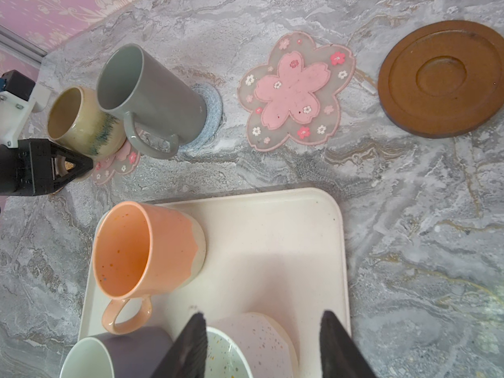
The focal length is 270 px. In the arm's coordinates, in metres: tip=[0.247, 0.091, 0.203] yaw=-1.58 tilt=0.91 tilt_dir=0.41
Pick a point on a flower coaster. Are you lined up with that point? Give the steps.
Flower coaster: pixel (289, 90)
Going straight down, the gripper lands at: (350, 294)
Offset right in the image ≈ -0.050 m
Offset up in the image ≈ 0.220 m
Image right, in the arm's axes = (cos(yaw), sin(yaw)) = (cos(-1.58), sin(-1.58)) = (-0.009, -1.000)
Image up, in the arm's axes = (-sin(yaw), cos(yaw)) = (1.000, -0.009)
Move = offset right · image right + offset up · image up = -0.050 · (-0.009, -1.000) + 0.220 · (1.000, -0.009) = (0.220, 0.048) m
Goal = tip + move = (0.247, 0.091) + (0.220, 0.048) = (0.467, 0.139) m
Distance to move = √(0.220² + 0.048²) = 0.225 m
Lined up (within 0.02 m)? 0.225 ≥ 0.02, so no
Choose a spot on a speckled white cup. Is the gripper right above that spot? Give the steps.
Speckled white cup: pixel (259, 347)
Going straight down, the gripper lands at: (350, 294)
Offset right in the image ≈ -0.061 m
Offset up in the image ≈ -0.034 m
Image right, in the arm's axes = (cos(yaw), sin(yaw)) = (cos(-1.58), sin(-1.58)) = (-0.009, -1.000)
Image up, in the arm's axes = (-sin(yaw), cos(yaw)) = (1.000, -0.009)
Move = offset right · image right + offset up · image up = -0.061 · (-0.009, -1.000) + (-0.034) · (1.000, -0.009) = (-0.033, 0.061) m
Goal = tip + move = (0.247, 0.091) + (-0.033, 0.061) = (0.214, 0.152) m
Distance to move = √((-0.033)² + 0.061²) = 0.069 m
Lined up (within 0.02 m)? 0.069 ≥ 0.02, so no
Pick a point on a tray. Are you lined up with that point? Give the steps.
Tray: pixel (273, 269)
Going straight down, the gripper lands at: (350, 294)
Offset right in the image ≈ -0.079 m
Offset up in the image ≈ 0.020 m
Image right, in the arm's axes = (cos(yaw), sin(yaw)) = (cos(-1.58), sin(-1.58)) = (-0.009, -1.000)
Image up, in the arm's axes = (-sin(yaw), cos(yaw)) = (1.000, -0.009)
Move = offset right · image right + offset up · image up = -0.079 · (-0.009, -1.000) + 0.020 · (1.000, -0.009) = (0.021, 0.079) m
Goal = tip + move = (0.247, 0.091) + (0.021, 0.079) = (0.268, 0.170) m
Distance to move = √(0.021² + 0.079²) = 0.082 m
Lined up (within 0.02 m)? 0.082 ≥ 0.02, so no
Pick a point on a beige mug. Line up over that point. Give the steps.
Beige mug: pixel (81, 127)
Going straight down, the gripper lands at: (350, 294)
Offset right in the image ≈ -0.340 m
Offset up in the image ≈ 0.203 m
Image right, in the arm's axes = (cos(yaw), sin(yaw)) = (cos(-1.58), sin(-1.58)) = (-0.009, -1.000)
Image up, in the arm's axes = (-sin(yaw), cos(yaw)) = (1.000, -0.009)
Move = offset right · image right + offset up · image up = -0.340 · (-0.009, -1.000) + 0.203 · (1.000, -0.009) = (0.206, 0.338) m
Goal = tip + move = (0.247, 0.091) + (0.206, 0.338) = (0.453, 0.429) m
Distance to move = √(0.206² + 0.338²) = 0.396 m
Lined up already (within 0.02 m)? 0.396 ≥ 0.02, so no
